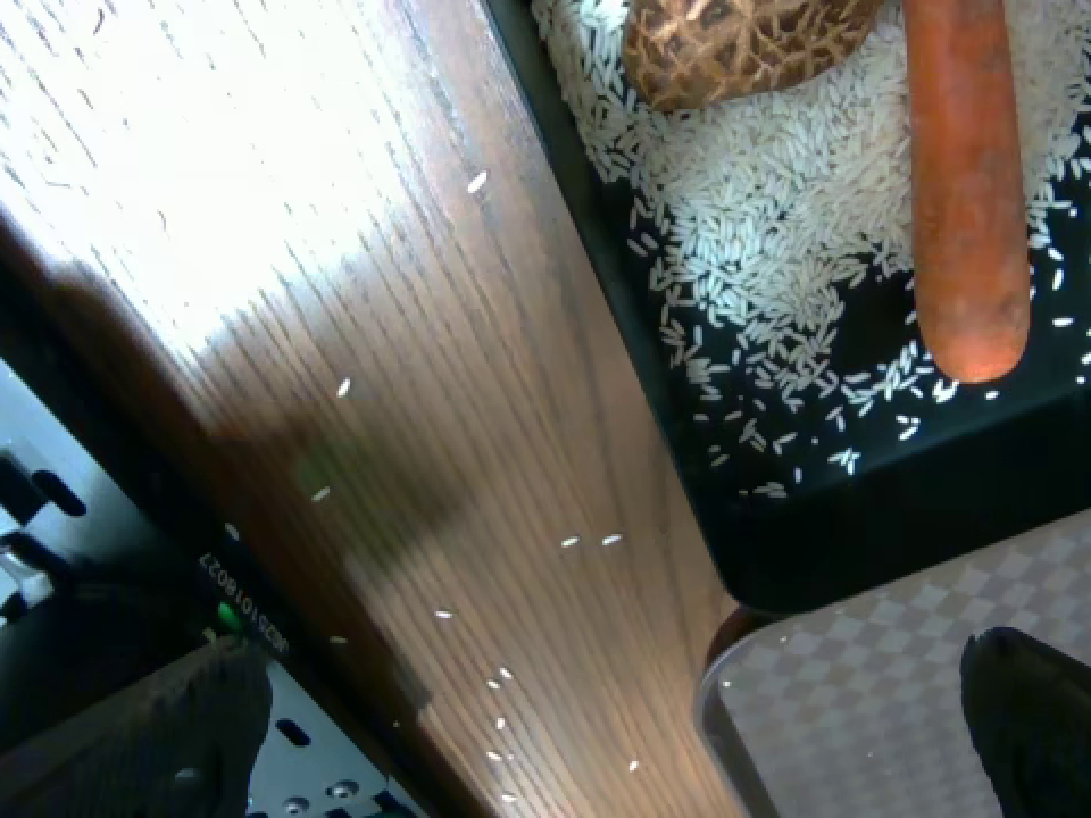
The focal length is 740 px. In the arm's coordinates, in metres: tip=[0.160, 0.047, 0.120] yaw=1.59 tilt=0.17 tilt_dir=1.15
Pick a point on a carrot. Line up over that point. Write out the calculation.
Carrot: pixel (971, 276)
Going straight down, the gripper lands at: (542, 294)
Error right in the picture ~ 0.108 m
Error up in the picture ~ 0.012 m
Picture right, in the arm's axes = (cos(yaw), sin(yaw)) = (cos(1.59), sin(1.59)) = (-0.019, 1.000)
Picture up, in the arm's axes = (-sin(yaw), cos(yaw)) = (-1.000, -0.019)
Move = error right * picture right + error up * picture up = 0.108 * (-0.019, 1.000) + 0.012 * (-1.000, -0.019) = (-0.014, 0.108) m
Target = tip + move = (0.160, 0.047) + (-0.014, 0.108) = (0.146, 0.155) m
Distance to move = sqrt((-0.014)**2 + 0.108**2) = 0.109 m
Lined up before the move (within 0.02 m)? 0.109 >= 0.02, so no
